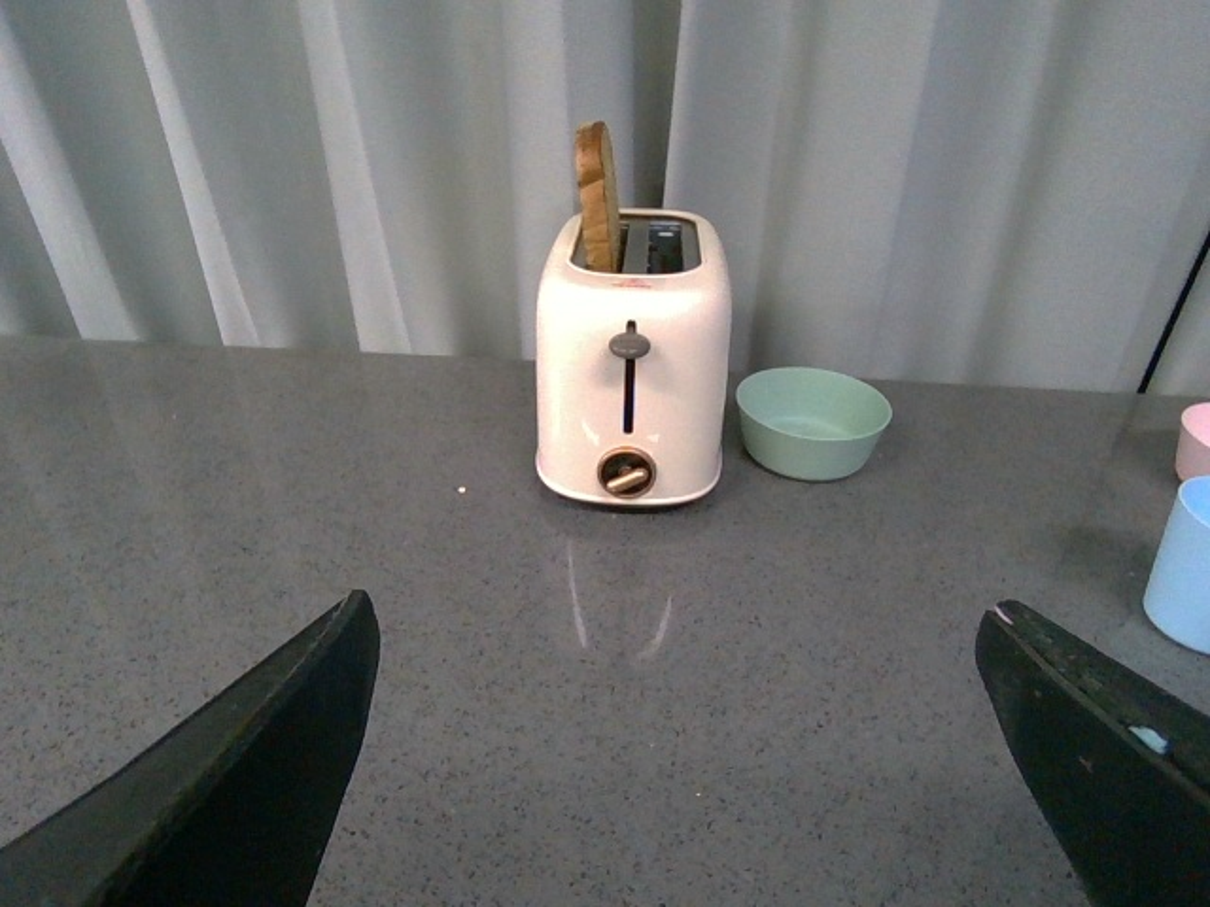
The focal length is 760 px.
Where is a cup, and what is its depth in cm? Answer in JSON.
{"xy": [1178, 586], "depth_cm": 42.7}
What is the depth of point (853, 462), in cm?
57.1
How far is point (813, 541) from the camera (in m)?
0.518
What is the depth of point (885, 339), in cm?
72.7
